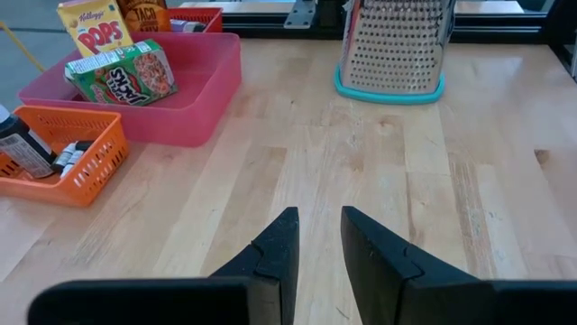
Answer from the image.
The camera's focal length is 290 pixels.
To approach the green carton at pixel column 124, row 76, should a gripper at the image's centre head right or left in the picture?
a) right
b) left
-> b)
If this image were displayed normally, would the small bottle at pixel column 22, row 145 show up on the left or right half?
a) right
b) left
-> b)
